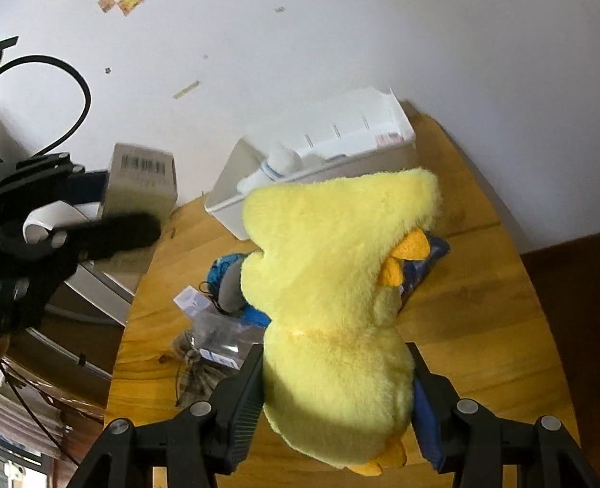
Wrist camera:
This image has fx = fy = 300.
Next: the yellow plush duck near (335, 299) or pixel (383, 112), which is closer to the camera?
The yellow plush duck near (335, 299) is the nearer one.

How distant is pixel (151, 366) from the yellow plush duck near (335, 299)?
I get 40.3 centimetres.

Please identify which of pixel (97, 285) and pixel (545, 154) is nearest the camera.
The nearer one is pixel (545, 154).

